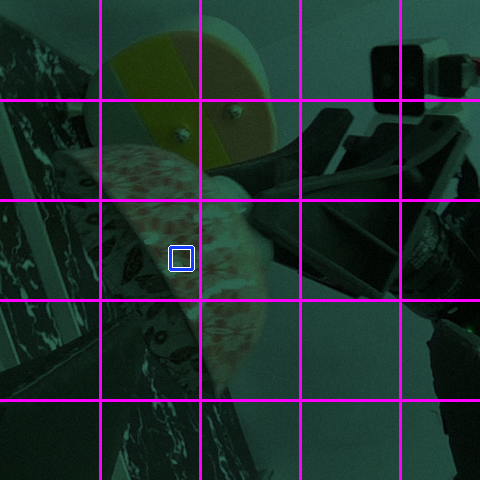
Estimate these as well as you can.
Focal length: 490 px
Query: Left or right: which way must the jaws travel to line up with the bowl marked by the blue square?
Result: left
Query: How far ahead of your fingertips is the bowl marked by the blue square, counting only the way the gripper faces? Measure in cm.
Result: 1.7
